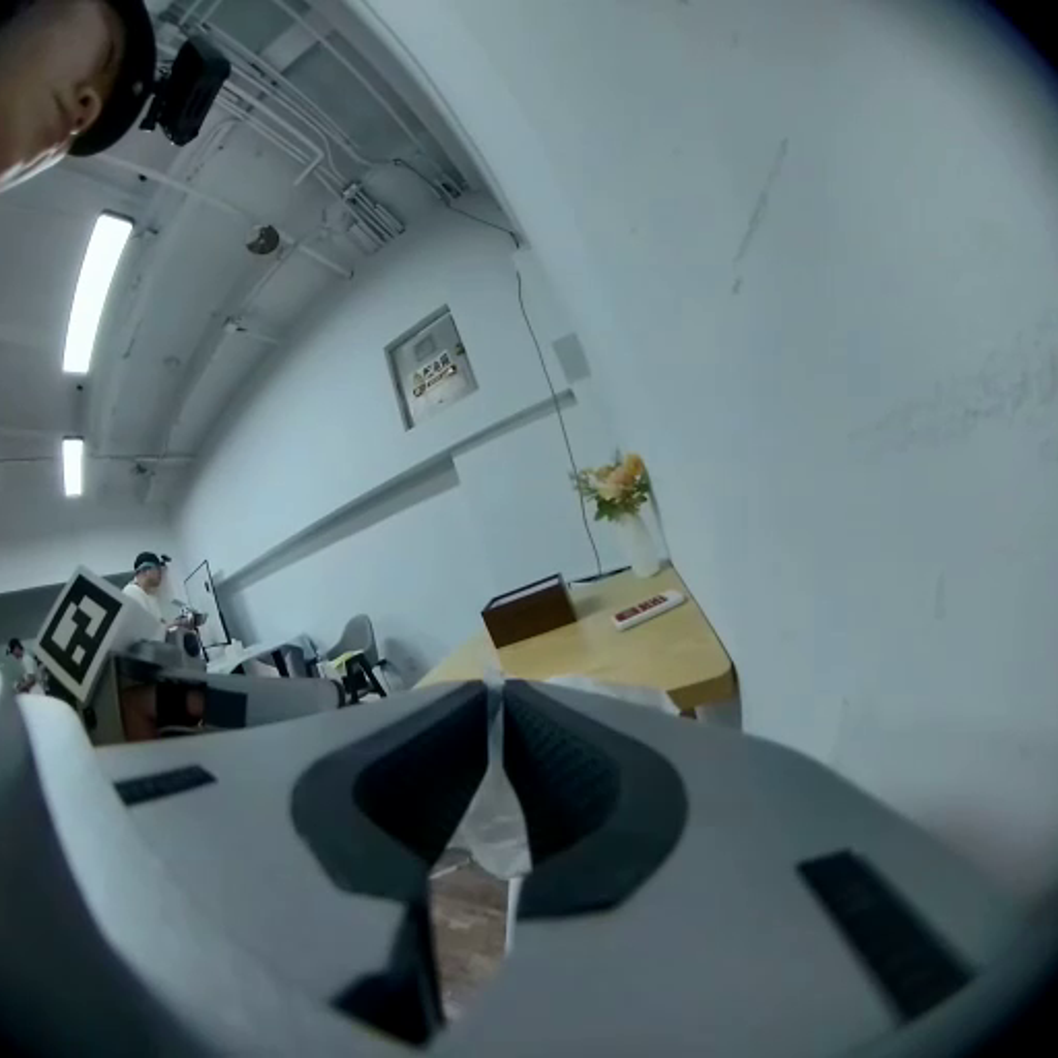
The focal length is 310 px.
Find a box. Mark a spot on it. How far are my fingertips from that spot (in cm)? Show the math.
Where the fingertips would meet: pixel (471, 672), depth ≈ 10.7 cm
Box: pixel (534, 610), depth ≈ 68.5 cm
Forward = object depth - fingertip depth = 68.5 - 10.7 = 57.8 cm
Right of the fingertips ≈ 10.3 cm
Down from the fingertips ≈ 13.9 cm
Total distance = √(forward² + right² + down²) = √(57.8² + 10.3² + 13.9²) = 60.3 cm
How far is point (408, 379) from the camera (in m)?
1.63
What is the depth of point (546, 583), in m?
0.78
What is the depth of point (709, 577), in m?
0.35
